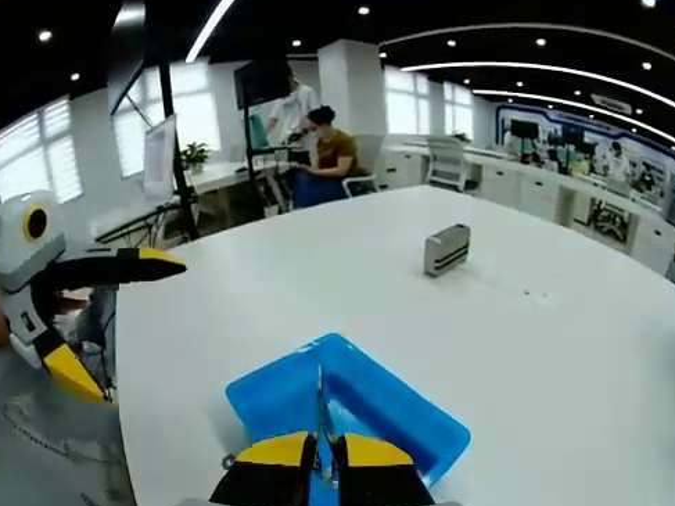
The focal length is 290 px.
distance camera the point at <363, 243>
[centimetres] 62 centimeters.
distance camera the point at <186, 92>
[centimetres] 307 centimeters.
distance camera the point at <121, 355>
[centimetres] 31 centimeters.
